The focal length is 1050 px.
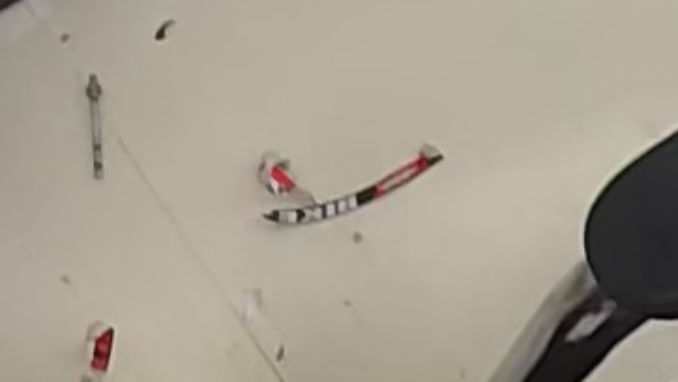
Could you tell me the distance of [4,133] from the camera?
1.036 meters

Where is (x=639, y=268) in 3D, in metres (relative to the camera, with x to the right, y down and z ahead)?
(0.084, 0.021, 0.294)

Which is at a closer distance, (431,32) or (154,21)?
(154,21)

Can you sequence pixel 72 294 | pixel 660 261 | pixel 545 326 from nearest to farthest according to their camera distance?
pixel 660 261
pixel 545 326
pixel 72 294

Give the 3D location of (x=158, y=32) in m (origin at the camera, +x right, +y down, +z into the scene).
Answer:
(-0.185, -0.162, 1.066)

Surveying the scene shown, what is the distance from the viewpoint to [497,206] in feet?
2.890

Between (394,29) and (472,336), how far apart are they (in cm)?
46.6

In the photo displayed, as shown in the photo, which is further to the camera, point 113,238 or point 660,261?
point 113,238

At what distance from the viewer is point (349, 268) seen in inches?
36.88

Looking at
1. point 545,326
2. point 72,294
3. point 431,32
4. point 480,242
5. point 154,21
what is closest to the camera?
point 545,326

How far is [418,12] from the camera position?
3.883 feet

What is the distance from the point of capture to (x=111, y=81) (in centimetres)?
104.6

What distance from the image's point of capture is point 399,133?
1.297 m

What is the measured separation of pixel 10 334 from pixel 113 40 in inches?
12.18

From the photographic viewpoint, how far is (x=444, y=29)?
1189 millimetres

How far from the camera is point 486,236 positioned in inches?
34.51

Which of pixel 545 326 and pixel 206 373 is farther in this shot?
pixel 206 373

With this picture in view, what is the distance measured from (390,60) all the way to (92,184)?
1.342 feet

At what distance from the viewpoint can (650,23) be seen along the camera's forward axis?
4.229 feet

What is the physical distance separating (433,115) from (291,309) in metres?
0.413

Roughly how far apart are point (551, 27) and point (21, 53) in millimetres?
578

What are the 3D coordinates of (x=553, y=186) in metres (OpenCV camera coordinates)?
(0.172, -0.004, 0.840)

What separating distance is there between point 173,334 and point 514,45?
50.8 centimetres
